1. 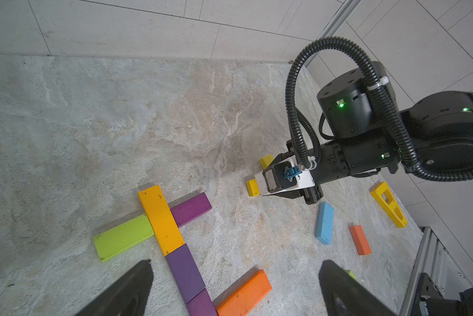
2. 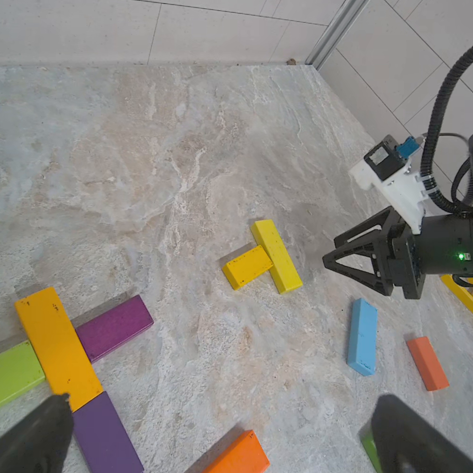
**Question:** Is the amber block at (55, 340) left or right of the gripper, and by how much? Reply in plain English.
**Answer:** Centering the tool tip on the amber block at (55, 340) calls for a sideways translation of 12.6 cm left.

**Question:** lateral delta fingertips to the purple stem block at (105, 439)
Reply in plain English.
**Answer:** Compared with the fingertips, the purple stem block at (105, 439) sits off to the side by 8.3 cm left.

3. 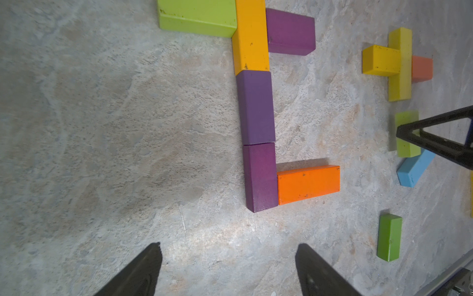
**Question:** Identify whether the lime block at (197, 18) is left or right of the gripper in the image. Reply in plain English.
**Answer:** The lateral correction needed for the lime block at (197, 18) is to the left.

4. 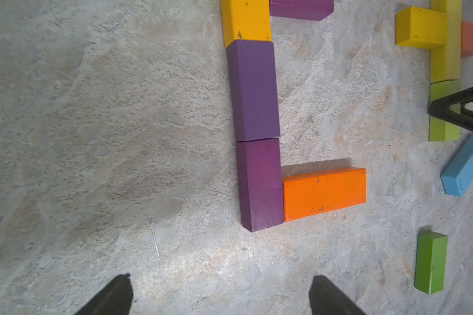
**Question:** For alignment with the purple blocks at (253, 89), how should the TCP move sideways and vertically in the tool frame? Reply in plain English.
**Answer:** The planar move that aligns the end effector with the purple blocks at (253, 89) is 2.0 cm right and 6.2 cm up.

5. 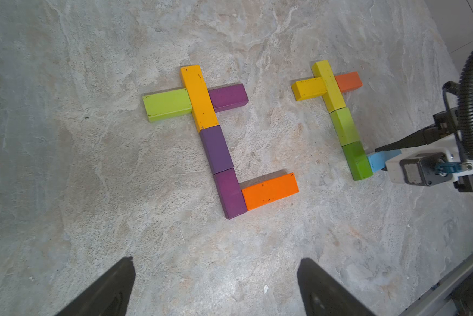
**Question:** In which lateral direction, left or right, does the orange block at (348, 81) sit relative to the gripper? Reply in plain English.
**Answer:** To bring the tool in line with the orange block at (348, 81), nudge it right.

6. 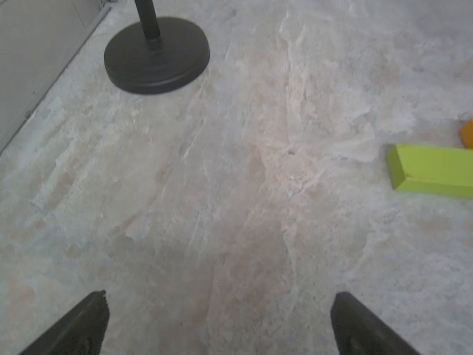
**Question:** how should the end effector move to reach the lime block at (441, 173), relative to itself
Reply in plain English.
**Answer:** The gripper-frame move from the fingertips to the lime block at (441, 173) is 14.2 cm right, 1.1 cm up and 7.5 cm forward.

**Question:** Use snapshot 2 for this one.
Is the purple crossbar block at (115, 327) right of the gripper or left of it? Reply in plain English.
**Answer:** The purple crossbar block at (115, 327) is positioned to the gripper's left.

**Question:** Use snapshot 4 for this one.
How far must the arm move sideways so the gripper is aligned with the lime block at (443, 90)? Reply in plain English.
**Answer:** Centering the tool tip on the lime block at (443, 90) calls for a sideways translation of 23.1 cm right.

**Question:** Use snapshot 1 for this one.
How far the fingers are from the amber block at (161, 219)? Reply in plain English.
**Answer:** The gap between the jaw tips and the amber block at (161, 219) is about 17.9 cm.

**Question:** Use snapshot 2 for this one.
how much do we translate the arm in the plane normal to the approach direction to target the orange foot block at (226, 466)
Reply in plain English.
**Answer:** The sideways and vertical offset from the gripper's axis to the orange foot block at (226, 466) is 0.1 cm right and 18.0 cm down.

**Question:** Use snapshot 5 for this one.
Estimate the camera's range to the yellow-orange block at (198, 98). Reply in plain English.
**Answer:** The z-distance from the camera to the yellow-orange block at (198, 98) is 25.3 cm.

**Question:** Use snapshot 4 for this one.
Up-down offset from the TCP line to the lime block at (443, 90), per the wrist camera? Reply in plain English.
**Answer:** The gripper's vertical error to the lime block at (443, 90), expressed in its own frame, is 4.4 cm up.

